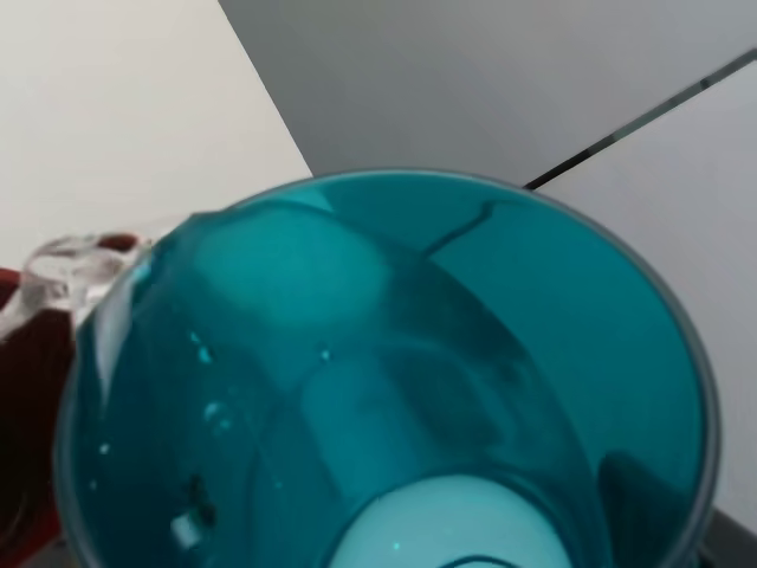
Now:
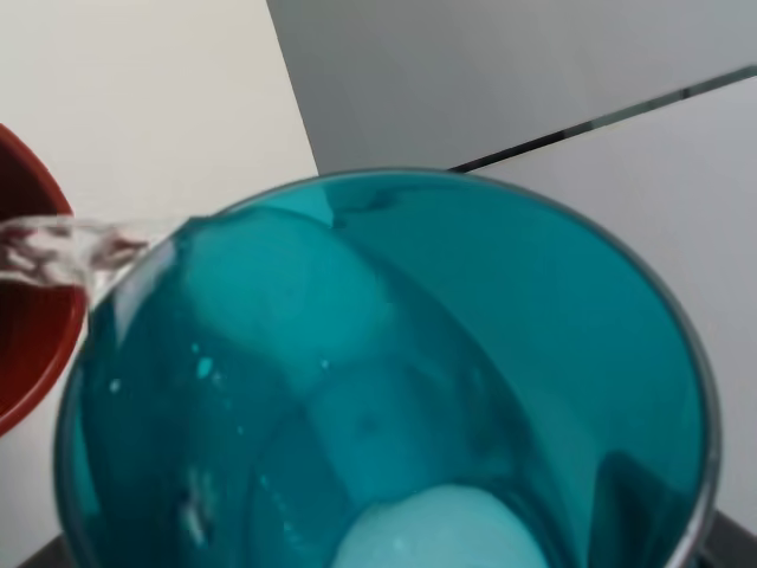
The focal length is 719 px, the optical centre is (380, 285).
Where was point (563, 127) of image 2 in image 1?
[587, 145]
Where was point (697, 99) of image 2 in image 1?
[710, 93]
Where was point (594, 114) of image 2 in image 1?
[613, 126]
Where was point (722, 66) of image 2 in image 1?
[727, 55]
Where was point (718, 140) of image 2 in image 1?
[741, 126]
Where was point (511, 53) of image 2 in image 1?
[522, 87]
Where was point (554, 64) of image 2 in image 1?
[564, 88]
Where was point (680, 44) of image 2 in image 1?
[682, 42]
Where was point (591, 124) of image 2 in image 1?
[613, 137]
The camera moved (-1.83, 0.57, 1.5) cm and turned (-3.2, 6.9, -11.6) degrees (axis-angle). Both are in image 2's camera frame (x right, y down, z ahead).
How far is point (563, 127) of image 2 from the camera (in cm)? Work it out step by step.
In image 1: (587, 145)
Lens distortion: small
With the camera's turn undone = (587, 145) rotated by (3.2, -6.9, 11.6) degrees = (525, 143)
Shift in x = 525 - 563 = -38 px
Pixels from centre = 525 - 380 = 145 px
Depth = (focal length · move right - pixels from centre · move ahead) / shift = (719 · (-1.83) - 145 · 1.5) / (-38) = (-1315.77 - 217.5) / (-38) = -1533.27 / (-38) = 40.3 cm
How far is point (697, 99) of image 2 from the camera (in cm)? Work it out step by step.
In image 1: (710, 93)
Lens distortion: small
With the camera's turn undone = (710, 93) rotated by (3.2, -6.9, 11.6) degrees = (648, 120)
Shift in x = 648 - 697 = -49 px
Pixels from centre = 648 - 380 = 268 px
Depth = (focal length · move right - pixels from centre · move ahead) / shift = (719 · (-1.83) - 268 · 1.5) / (-49) = (-1315.77 - 402) / (-49) = -1717.77 / (-49) = 35.1 cm
